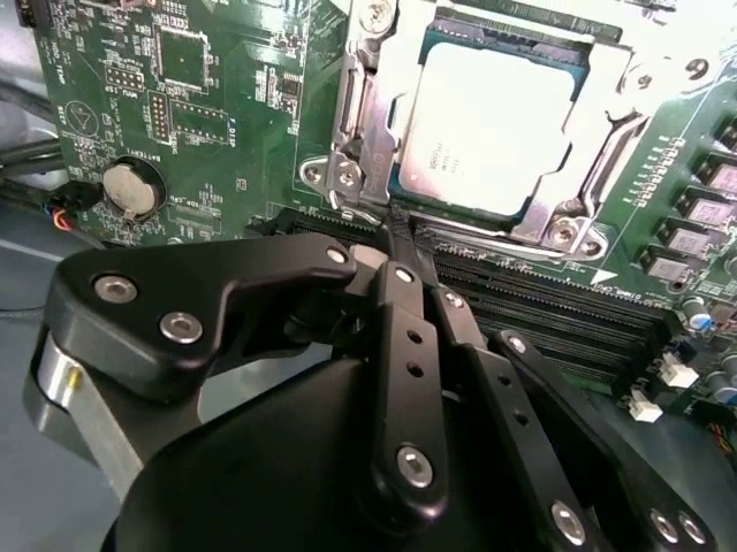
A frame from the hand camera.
**Question:** how far away is the surface at 732,222 from the camera in this shot
Report lengths in cm. Format: JSON
**Answer:** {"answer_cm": 13.4}

**Question:** What is the depth value of the surface at 521,404? Report lengths in cm. Format: JSON
**Answer:** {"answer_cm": 8.6}

**Question:** distance the surface at 638,143 and the surface at 570,205
Report lengths in cm. Format: JSON
**Answer:** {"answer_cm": 2.4}

**Question:** How much distance lies between the surface at 328,243 and the surface at 732,222, point to point? Report lengths in cm. Format: JSON
**Answer:** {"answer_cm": 12.0}

**Question:** Which one's nearer, the surface at 422,229 or the surface at 638,143? Format: JSON
**Answer:** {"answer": "surface at 638,143"}

**Question:** What is the depth value of the surface at 328,243? Report lengths in cm. Format: JSON
**Answer:** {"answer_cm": 11.4}

**Question:** Give me the depth of the surface at 570,205. Report lengths in cm. Format: JSON
**Answer:** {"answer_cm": 13.9}

